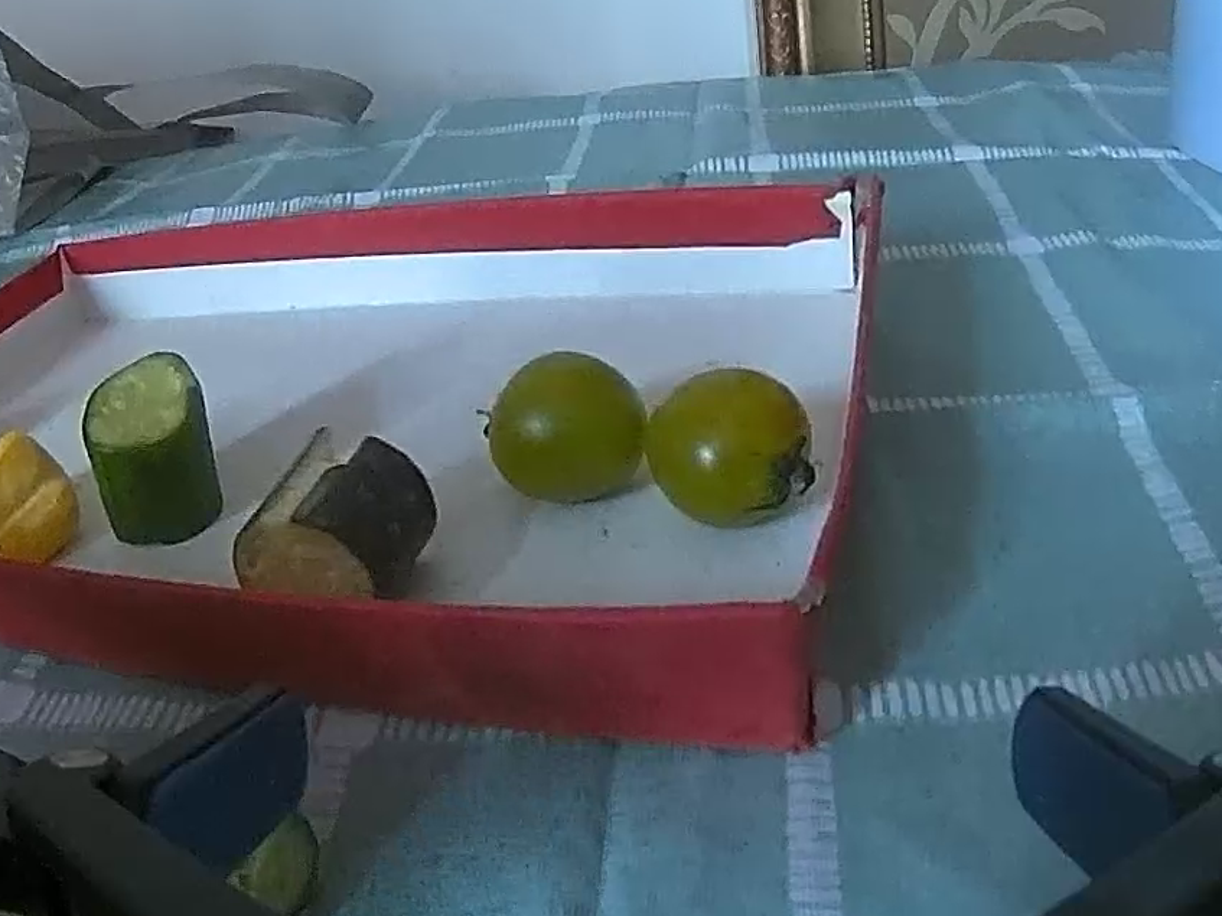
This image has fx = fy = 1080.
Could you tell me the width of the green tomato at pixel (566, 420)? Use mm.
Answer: 37 millimetres
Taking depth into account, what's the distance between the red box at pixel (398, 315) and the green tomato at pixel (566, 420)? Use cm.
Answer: 13.7 centimetres
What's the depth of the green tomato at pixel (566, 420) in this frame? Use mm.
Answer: 240 millimetres
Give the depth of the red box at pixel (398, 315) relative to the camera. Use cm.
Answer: 35.4 centimetres
